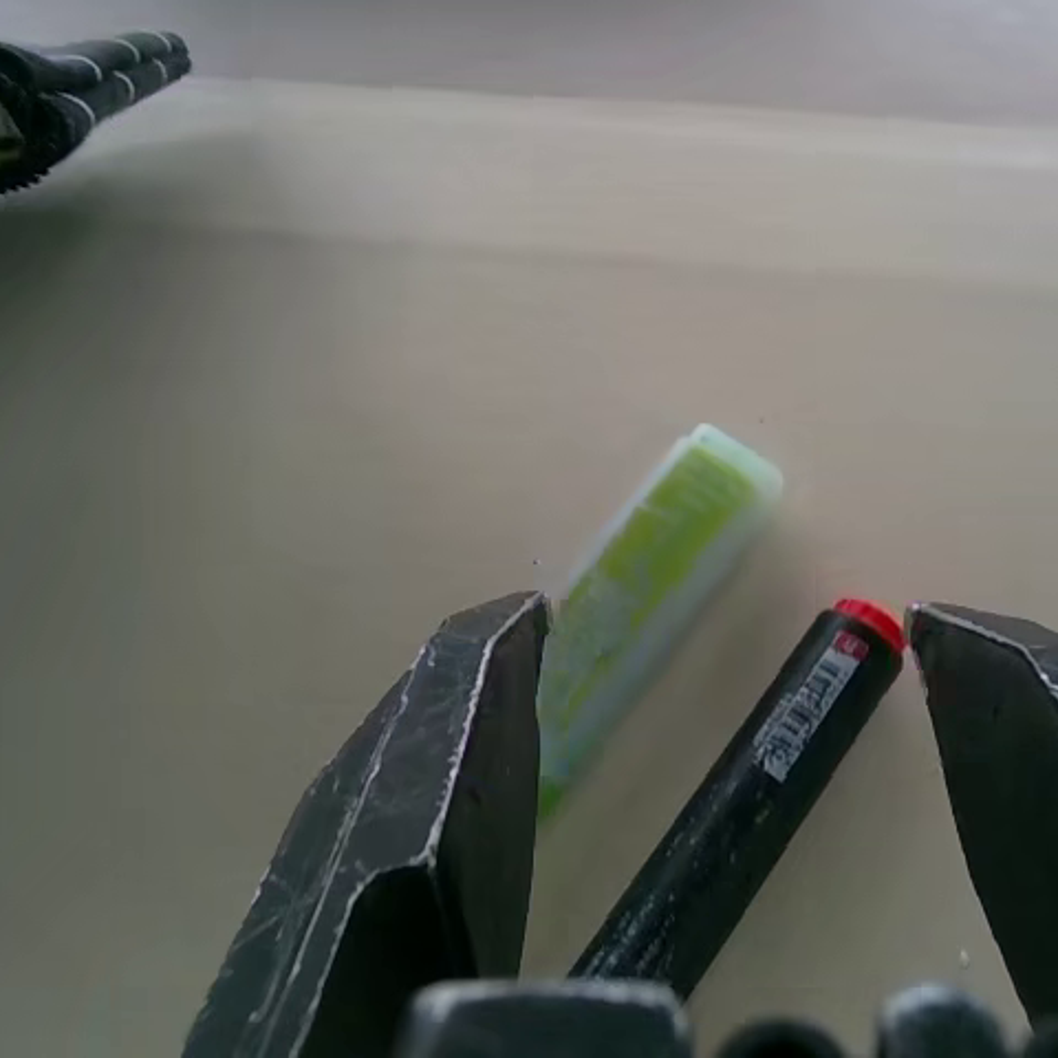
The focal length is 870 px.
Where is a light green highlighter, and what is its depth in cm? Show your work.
Pixel: (657, 563)
Opposite edges: (572, 578), (669, 650)
Size in the image = √((669 − 572)² + (650 − 578)²) = 121 px
Physical size ≈ 2.3 cm
Distance = focal length × physical size ÷ size in the image = 870 × 2.3 ÷ 121 = 16.5 cm
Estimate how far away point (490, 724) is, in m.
0.073
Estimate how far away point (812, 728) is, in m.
0.140
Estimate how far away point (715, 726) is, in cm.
15.7
